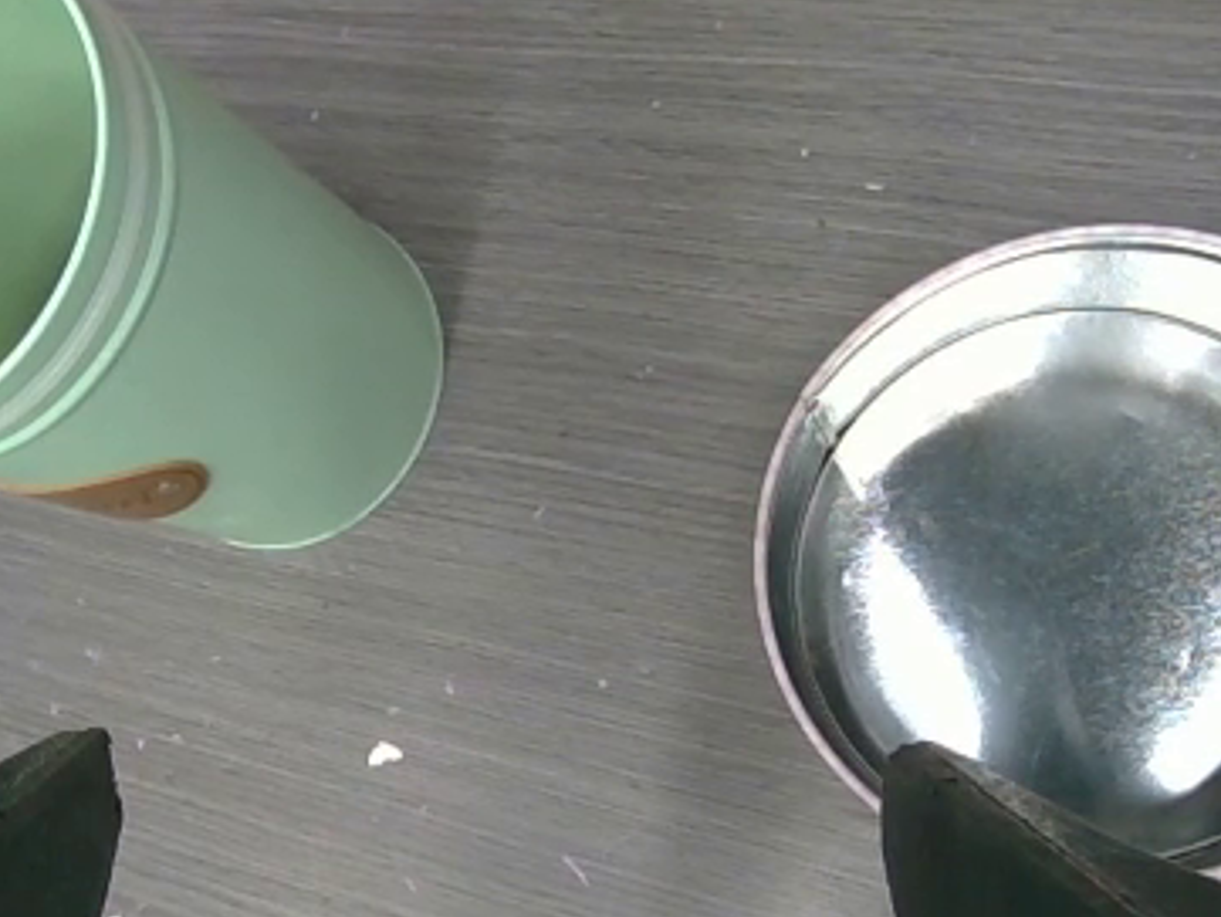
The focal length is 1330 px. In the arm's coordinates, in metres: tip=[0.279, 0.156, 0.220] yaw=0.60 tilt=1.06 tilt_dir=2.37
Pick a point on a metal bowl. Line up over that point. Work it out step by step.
Metal bowl: at (1121, 522)
Where the gripper would land: (778, 791)
Offset right in the image ~ 0.085 m
Offset up in the image ~ 0.062 m
Image right, in the arm's axes = (cos(yaw), sin(yaw)) = (cos(0.60), sin(0.60)) = (0.825, 0.565)
Image up, in the arm's axes = (-sin(yaw), cos(yaw)) = (-0.565, 0.825)
Move = offset right * image right + offset up * image up = 0.085 * (0.825, 0.565) + 0.062 * (-0.565, 0.825) = (0.035, 0.099) m
Target = tip + move = (0.279, 0.156) + (0.035, 0.099) = (0.314, 0.255) m
Length of the move = sqrt(0.035**2 + 0.099**2) = 0.105 m
Lined up before moving (within 0.02 m)? 0.105 >= 0.02, so no
